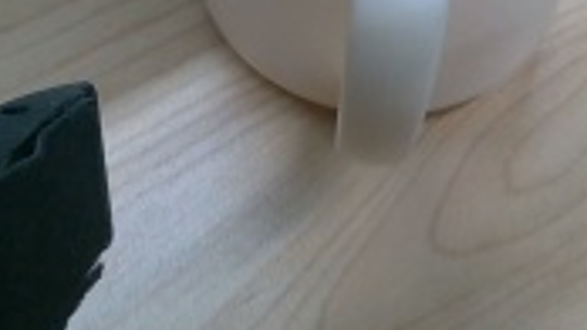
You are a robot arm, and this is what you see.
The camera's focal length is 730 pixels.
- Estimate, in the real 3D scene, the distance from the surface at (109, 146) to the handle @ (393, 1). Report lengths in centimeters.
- 9.2 centimeters.
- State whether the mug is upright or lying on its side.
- Upright
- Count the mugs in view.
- There is one mug.
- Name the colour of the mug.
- White
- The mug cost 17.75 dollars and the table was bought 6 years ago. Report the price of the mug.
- 17.75 dollars
